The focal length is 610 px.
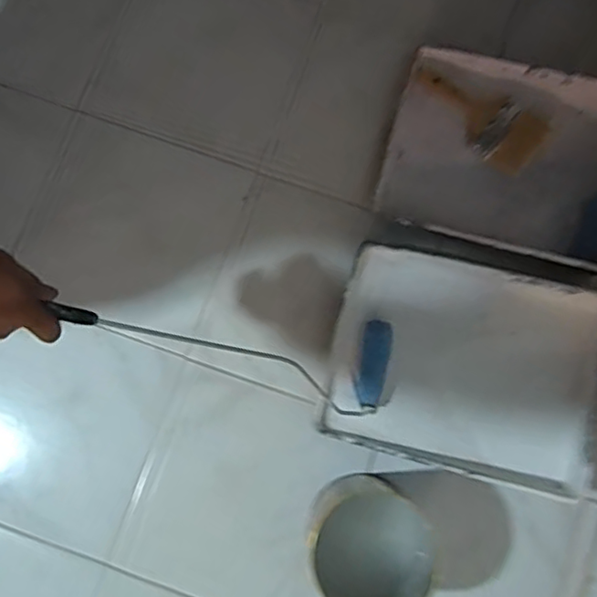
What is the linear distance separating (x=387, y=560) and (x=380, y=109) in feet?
2.196

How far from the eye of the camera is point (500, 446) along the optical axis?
0.862 meters

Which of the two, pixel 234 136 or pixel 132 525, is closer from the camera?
pixel 132 525

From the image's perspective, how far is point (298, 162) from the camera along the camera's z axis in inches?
38.24

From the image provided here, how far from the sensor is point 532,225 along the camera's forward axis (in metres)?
0.937

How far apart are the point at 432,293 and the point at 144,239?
43.8cm

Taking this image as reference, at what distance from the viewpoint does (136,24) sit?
3.335 ft

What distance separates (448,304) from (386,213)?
16.2cm

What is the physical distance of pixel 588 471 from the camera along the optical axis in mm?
841

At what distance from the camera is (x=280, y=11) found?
40.56 inches

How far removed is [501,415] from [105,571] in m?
0.600

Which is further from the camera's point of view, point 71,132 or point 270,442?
point 71,132

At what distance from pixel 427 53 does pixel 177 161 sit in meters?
0.433

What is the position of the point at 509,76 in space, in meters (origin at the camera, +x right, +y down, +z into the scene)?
(0.331, -0.349, 0.952)

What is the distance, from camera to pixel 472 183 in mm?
928

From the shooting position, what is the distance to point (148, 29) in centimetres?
101.3

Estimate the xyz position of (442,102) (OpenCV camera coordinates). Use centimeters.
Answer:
(22.7, -30.9, 96.0)

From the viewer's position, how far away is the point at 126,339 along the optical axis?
3.018 feet

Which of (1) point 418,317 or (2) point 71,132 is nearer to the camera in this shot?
(1) point 418,317

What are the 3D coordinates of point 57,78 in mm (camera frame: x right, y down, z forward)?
(-393, -357, 1001)

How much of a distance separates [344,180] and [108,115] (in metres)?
0.394
